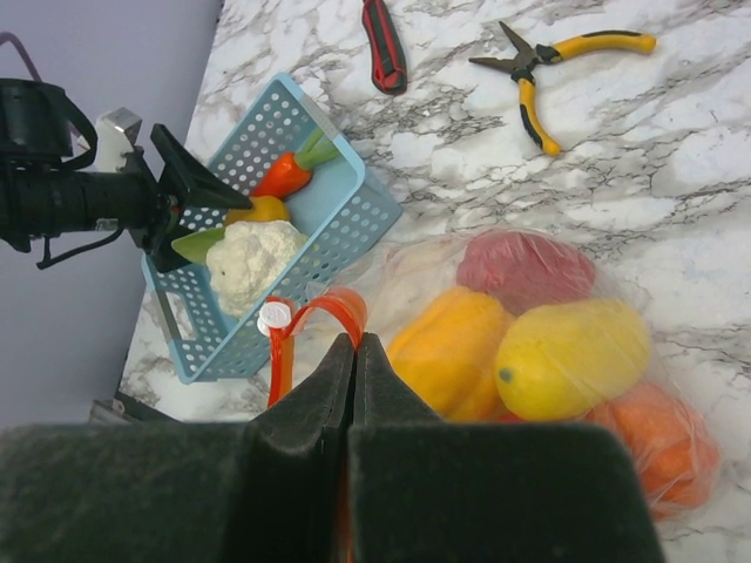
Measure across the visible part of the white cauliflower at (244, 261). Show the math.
Real size ≈ 10.4 cm
Edge pixels: (217, 295), (277, 220)
Size in the image = √((277 - 217)² + (295 - 220)²) = 96 px
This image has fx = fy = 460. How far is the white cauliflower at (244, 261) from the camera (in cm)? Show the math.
Distance = focal length × real size / size in the image = 460 × 10.4 / 96 = 49.8 cm
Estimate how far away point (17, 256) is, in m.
0.63
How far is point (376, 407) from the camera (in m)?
0.09
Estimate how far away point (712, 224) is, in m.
0.32
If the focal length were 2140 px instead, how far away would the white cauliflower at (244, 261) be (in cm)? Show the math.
Distance = focal length × real size / size in the image = 2140 × 10.4 / 96 = 231.8 cm
